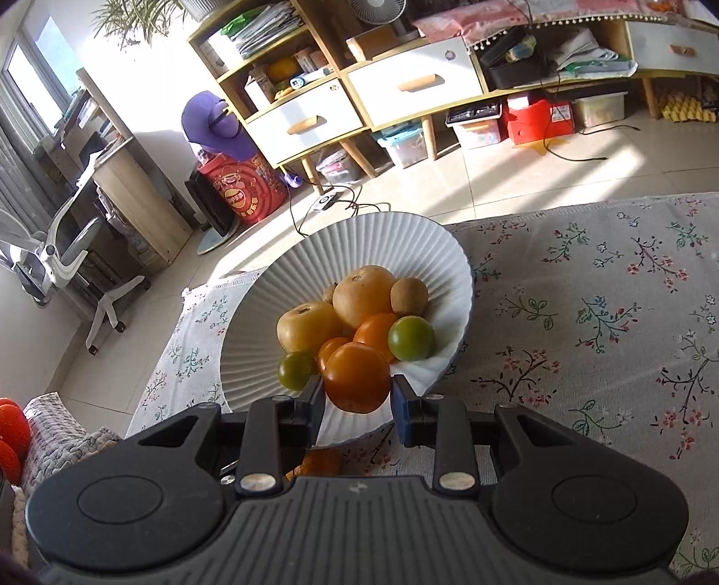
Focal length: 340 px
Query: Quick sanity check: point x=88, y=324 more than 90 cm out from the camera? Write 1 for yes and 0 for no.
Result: 1
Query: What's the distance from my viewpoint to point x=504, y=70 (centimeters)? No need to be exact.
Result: 72 cm
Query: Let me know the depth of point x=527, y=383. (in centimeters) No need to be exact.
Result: 17 cm
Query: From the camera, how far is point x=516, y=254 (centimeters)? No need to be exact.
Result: 24 cm
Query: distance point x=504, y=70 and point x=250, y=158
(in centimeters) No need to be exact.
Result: 94 cm
